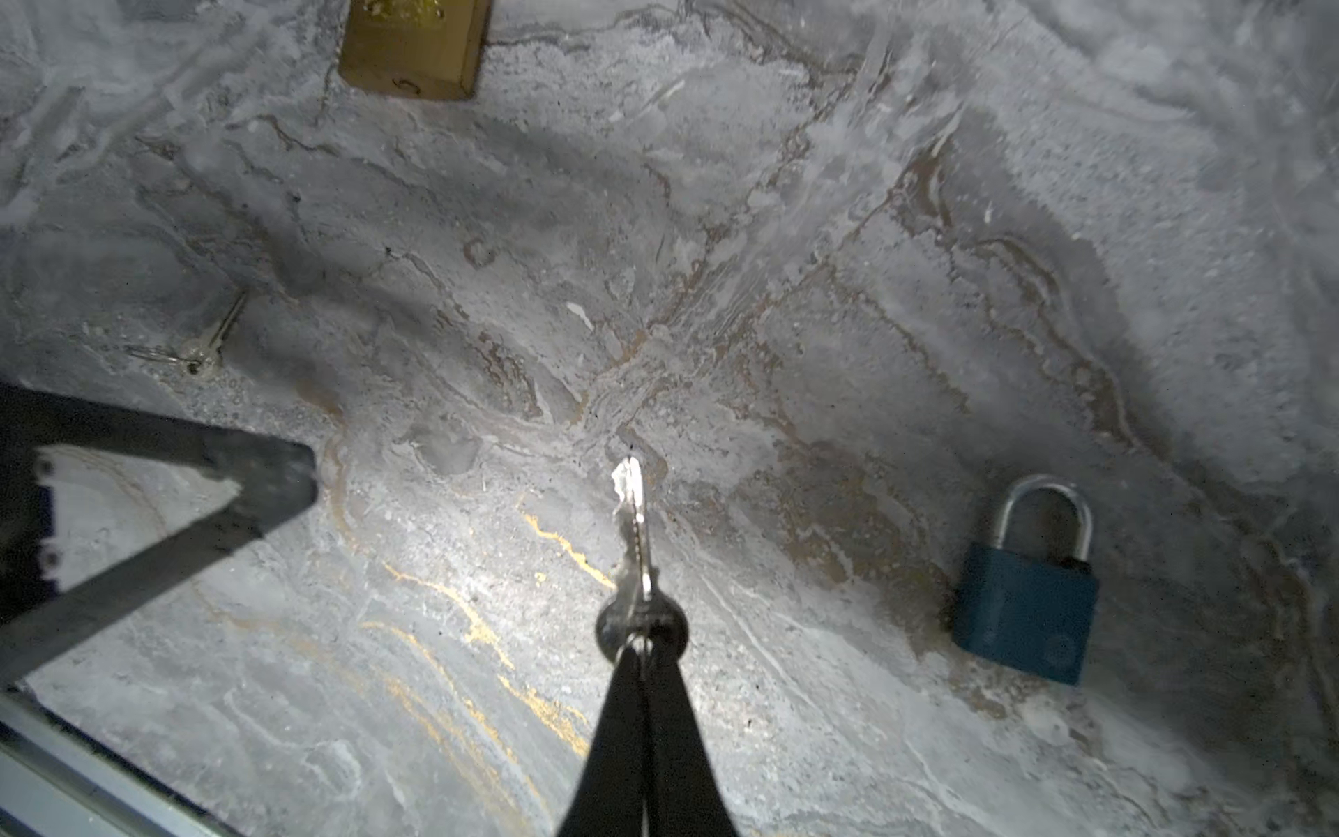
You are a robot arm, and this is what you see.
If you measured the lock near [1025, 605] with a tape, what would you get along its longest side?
6.3cm
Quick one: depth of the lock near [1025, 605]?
15.5cm
